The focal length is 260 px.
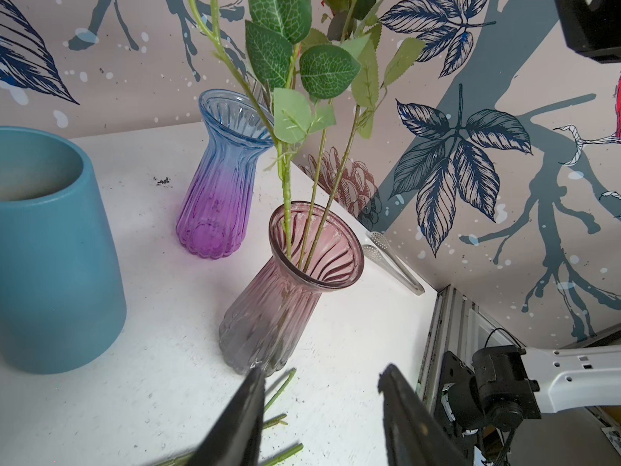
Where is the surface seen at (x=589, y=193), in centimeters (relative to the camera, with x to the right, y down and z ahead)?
(52.1, -6.9, 46.2)

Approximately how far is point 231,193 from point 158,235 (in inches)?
6.03

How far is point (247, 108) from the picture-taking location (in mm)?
347

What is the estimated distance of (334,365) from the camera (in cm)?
41.2

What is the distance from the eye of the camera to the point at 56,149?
19.1 centimetres

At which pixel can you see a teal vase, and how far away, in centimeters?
(28, 249), 17.0 centimeters

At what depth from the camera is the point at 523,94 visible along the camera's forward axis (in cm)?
45.5

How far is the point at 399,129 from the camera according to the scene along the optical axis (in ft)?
1.965

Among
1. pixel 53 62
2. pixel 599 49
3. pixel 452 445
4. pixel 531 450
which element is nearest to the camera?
pixel 452 445

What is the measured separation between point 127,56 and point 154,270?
0.366 meters

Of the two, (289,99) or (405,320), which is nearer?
(289,99)

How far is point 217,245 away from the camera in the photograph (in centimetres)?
40.8

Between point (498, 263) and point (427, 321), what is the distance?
226mm

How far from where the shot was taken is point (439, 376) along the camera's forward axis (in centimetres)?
47.8

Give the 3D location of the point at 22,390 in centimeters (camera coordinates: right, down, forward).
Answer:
(-27.0, 13.9, 26.2)

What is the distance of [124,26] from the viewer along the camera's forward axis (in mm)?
439

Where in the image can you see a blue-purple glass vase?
(221,181)

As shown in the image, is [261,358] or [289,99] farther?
[261,358]

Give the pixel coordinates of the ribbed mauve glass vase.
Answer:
(294, 290)

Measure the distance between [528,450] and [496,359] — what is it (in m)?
0.241
